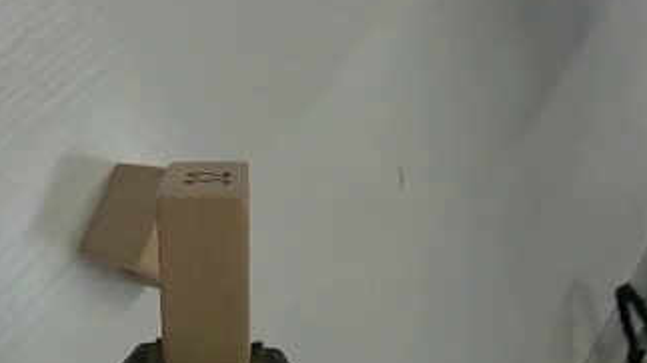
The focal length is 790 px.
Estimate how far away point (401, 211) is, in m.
0.341
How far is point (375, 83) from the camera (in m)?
0.314
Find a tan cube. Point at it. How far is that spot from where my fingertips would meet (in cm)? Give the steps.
Where the fingertips would meet: pixel (208, 361), depth ≈ 14.9 cm
Tan cube: pixel (119, 241), depth ≈ 22.7 cm
Forward = object depth - fingertip depth = 22.7 - 14.9 = 7.8 cm
Right of the fingertips ≈ -2.9 cm
Down from the fingertips ≈ -2.5 cm
Straight-line distance = sqrt(forward^2 + right^2 + down^2) = sqrt(7.8^2 + (-2.9)^2 + (-2.5)^2) = 8.7 cm
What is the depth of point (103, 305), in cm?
24.0
